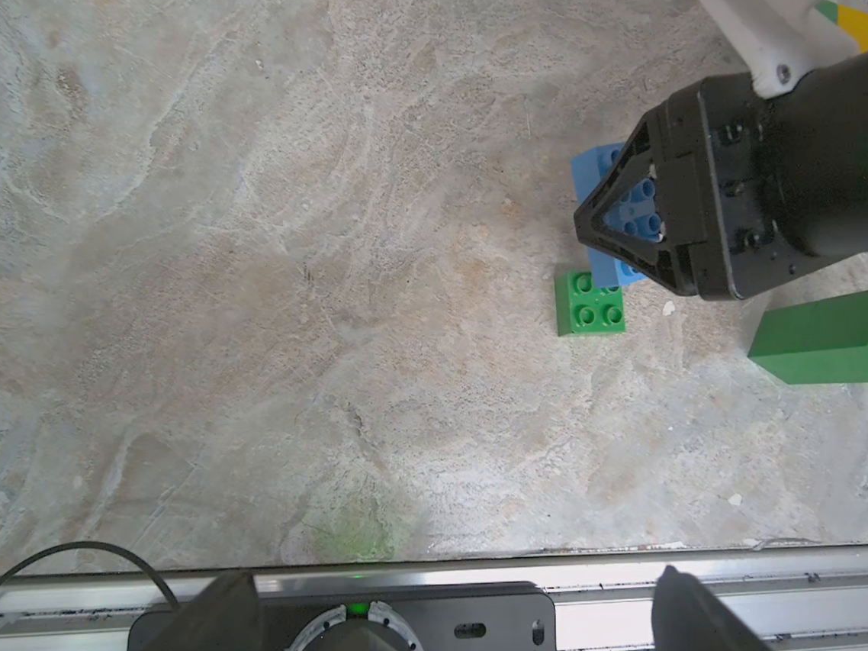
To get the small green brick located at x=587, y=309 more centred, should the arm rotate the camera a bit right? -> yes
Viewing the camera frame through a mirror by mistake, on which side of the gripper would the blue lego brick located at x=633, y=217 seem to be, left or right? -> left
In a left-right flipped copy of this image, is the gripper to the left or right of the blue lego brick located at x=633, y=217? -> right
